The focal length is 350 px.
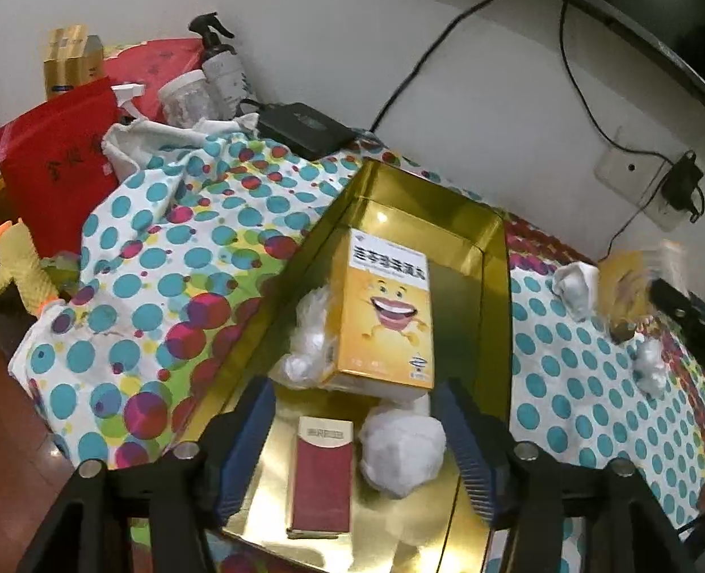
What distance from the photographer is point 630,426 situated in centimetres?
25.3

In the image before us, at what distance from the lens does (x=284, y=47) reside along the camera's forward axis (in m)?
0.42

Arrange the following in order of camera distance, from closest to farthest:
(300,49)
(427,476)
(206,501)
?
1. (206,501)
2. (427,476)
3. (300,49)

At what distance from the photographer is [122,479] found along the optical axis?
0.06 meters

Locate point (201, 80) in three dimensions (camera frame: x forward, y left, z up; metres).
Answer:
(0.364, 0.197, 0.267)

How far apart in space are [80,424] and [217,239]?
19.0 centimetres

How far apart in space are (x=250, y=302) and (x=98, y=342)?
120 millimetres

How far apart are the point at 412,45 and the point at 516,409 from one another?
1.425ft

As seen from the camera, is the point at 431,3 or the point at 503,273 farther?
the point at 431,3

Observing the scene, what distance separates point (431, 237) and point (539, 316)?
0.14 metres

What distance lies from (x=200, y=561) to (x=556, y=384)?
1.037 feet

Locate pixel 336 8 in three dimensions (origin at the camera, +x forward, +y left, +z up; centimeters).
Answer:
(36.3, 2.2, 37.8)

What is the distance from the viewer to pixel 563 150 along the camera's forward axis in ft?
1.25

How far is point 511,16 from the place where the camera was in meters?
0.30

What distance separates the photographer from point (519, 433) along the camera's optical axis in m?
0.23

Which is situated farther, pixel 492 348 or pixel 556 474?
pixel 492 348

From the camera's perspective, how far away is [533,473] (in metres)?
0.06

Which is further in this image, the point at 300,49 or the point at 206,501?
the point at 300,49

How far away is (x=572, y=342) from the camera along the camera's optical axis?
0.32 metres

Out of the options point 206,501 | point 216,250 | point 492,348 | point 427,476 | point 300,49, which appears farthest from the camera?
point 300,49

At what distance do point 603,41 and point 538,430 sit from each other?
447 millimetres

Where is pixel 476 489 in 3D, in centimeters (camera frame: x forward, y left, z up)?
(7.1, -3.0, -5.0)

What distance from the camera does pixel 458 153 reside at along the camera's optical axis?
1.461 feet
